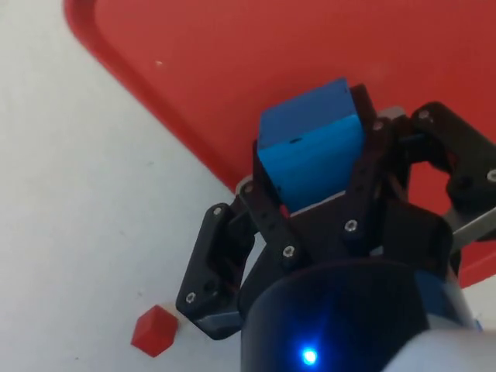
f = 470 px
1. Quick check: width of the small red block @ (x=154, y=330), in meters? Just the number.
0.040
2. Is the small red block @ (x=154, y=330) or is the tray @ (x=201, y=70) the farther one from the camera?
small red block
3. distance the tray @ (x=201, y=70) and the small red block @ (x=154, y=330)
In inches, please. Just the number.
9.3
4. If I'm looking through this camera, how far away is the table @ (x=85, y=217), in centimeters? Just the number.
39.8
